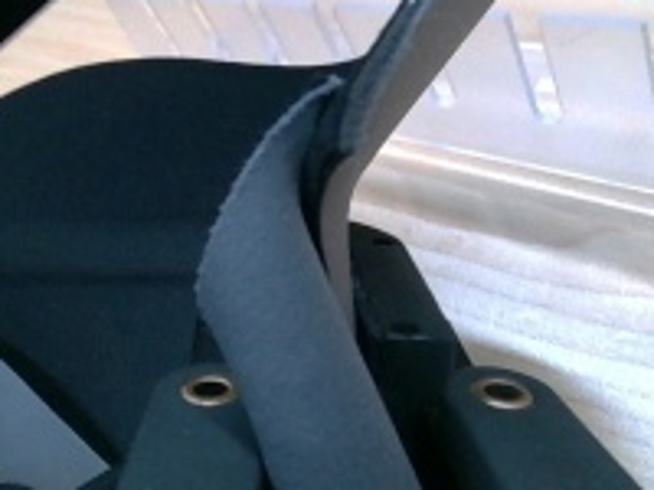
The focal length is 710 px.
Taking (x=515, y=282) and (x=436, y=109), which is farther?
(x=436, y=109)

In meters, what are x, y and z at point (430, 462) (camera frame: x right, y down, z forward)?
(0.011, 0.024, 0.078)

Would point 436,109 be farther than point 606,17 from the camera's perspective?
Yes

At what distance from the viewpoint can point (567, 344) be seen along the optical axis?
0.711ft

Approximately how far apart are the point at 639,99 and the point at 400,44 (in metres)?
0.15

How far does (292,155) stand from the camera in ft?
0.28

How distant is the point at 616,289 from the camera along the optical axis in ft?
0.73

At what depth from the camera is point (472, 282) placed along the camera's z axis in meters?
0.24

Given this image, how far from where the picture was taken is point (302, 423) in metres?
0.07

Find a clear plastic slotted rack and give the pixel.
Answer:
[613, 44]

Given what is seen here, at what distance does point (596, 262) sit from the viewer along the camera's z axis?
0.23 metres

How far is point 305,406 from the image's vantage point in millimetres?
66

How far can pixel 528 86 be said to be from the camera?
0.23 m

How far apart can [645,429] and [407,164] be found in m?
0.13

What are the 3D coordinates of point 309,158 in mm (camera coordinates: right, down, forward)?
(-2, -11, 87)

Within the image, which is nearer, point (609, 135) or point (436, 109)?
point (609, 135)

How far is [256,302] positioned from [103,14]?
0.49 meters
